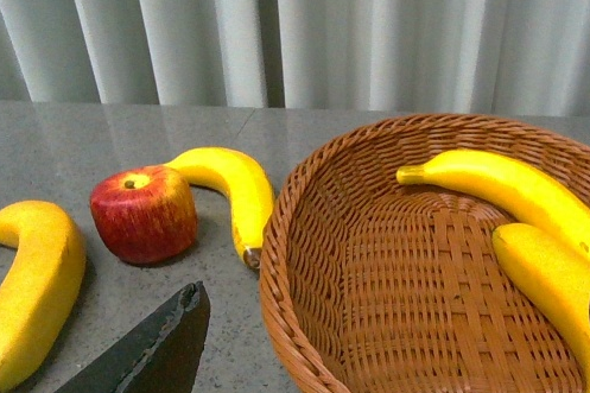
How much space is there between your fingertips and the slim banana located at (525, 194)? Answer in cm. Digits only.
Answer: 28.8
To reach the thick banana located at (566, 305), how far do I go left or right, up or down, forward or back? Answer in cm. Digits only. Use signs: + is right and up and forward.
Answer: +11.5, -12.1, +12.0
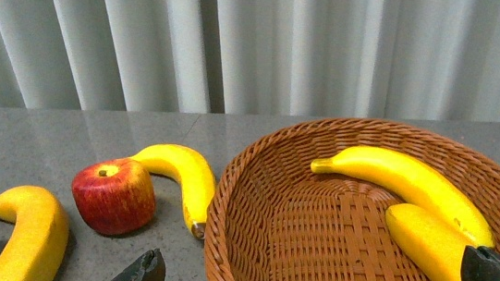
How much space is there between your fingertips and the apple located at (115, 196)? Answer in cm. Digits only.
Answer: 27.1
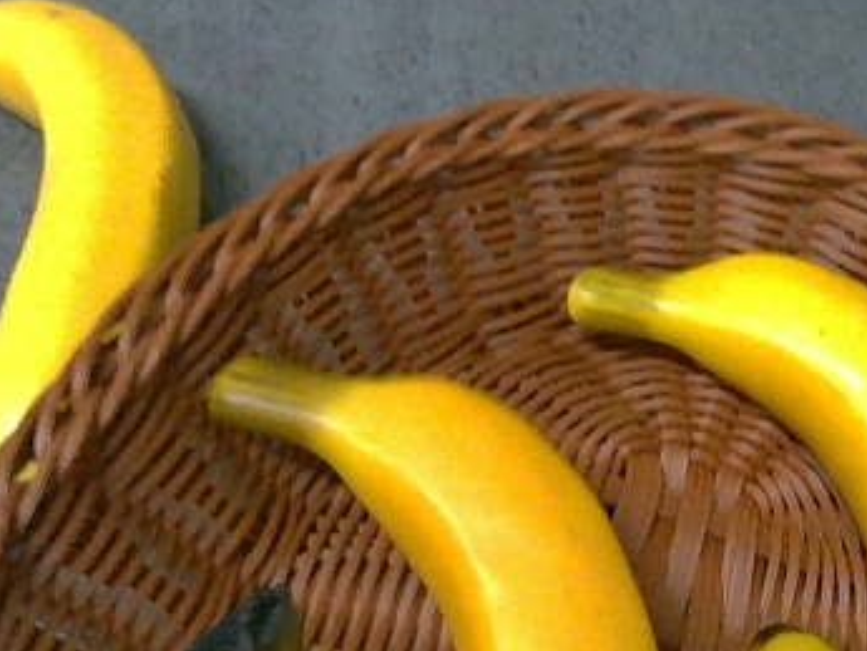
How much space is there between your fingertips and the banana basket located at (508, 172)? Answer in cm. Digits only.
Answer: 17.0
